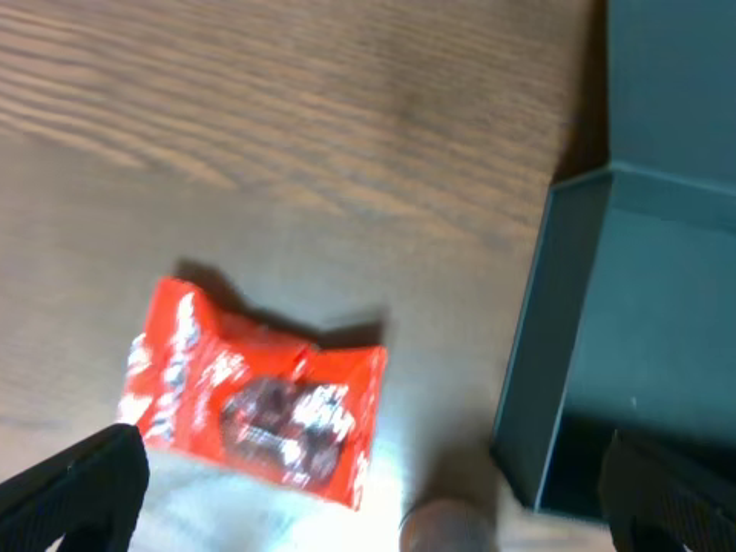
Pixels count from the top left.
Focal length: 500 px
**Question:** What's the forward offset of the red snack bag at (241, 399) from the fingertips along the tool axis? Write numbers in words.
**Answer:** Six inches

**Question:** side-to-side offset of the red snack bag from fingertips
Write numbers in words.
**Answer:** Three inches to the left

